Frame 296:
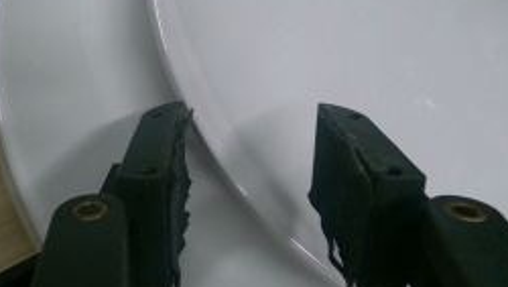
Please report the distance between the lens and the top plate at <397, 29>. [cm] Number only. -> 17.4
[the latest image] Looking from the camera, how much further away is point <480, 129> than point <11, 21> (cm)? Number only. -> 9.4
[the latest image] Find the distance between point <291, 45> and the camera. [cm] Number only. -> 13.4
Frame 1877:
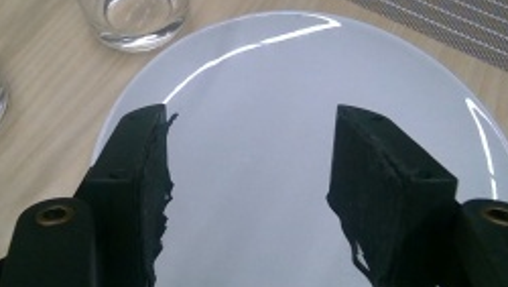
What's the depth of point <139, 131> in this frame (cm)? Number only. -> 9.2
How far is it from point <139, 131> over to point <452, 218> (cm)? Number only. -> 6.1
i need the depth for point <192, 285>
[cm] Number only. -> 20.1
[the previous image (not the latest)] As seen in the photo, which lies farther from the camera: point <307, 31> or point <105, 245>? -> point <307, 31>
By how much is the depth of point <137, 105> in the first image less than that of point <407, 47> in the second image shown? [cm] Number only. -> 14.9
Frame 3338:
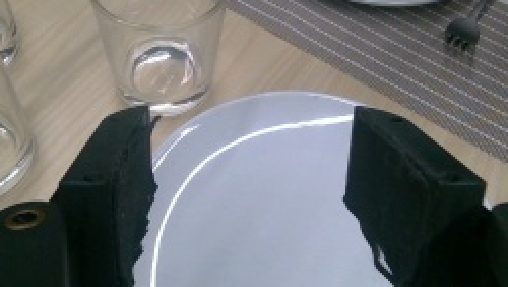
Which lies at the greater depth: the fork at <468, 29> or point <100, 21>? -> fork at <468, 29>
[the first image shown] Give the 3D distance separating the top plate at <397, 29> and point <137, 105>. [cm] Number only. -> 11.8
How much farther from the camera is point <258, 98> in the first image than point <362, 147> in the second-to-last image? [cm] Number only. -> 2.4
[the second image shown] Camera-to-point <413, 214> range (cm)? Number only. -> 7.7
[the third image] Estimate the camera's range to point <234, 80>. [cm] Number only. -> 30.0
